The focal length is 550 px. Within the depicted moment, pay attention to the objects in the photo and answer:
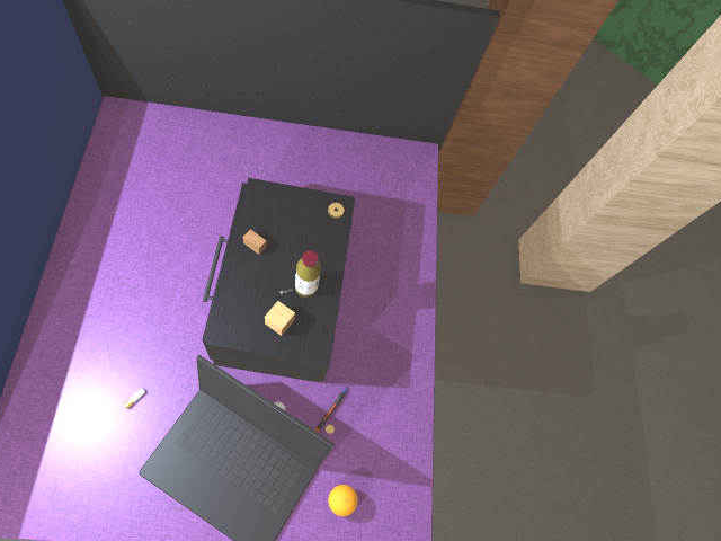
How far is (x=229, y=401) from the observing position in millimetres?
1154

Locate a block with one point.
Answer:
[255,241]

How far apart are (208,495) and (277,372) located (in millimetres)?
288

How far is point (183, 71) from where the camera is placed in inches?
54.91

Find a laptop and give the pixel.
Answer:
(236, 458)

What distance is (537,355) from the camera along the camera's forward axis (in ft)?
7.675

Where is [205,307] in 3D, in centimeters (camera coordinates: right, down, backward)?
(-37.2, 8.8, -129.8)

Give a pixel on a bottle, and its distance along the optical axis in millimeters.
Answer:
(308, 274), 1059 millimeters

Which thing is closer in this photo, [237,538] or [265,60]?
[237,538]

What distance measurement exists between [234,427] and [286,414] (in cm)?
21.7

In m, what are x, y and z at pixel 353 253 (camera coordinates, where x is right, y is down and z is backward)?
(-0.020, -0.045, -1.413)

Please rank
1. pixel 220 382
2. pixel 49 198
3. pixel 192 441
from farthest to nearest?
pixel 49 198 → pixel 192 441 → pixel 220 382

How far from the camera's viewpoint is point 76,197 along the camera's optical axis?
4.474 feet

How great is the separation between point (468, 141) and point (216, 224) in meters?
1.102

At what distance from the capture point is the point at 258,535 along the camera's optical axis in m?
1.109

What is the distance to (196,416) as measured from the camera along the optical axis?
3.882 ft

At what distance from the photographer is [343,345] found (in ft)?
4.295

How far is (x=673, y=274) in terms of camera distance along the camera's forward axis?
2603 millimetres

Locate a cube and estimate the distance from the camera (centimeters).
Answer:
(279,318), 108.8 centimeters

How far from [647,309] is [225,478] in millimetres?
2104
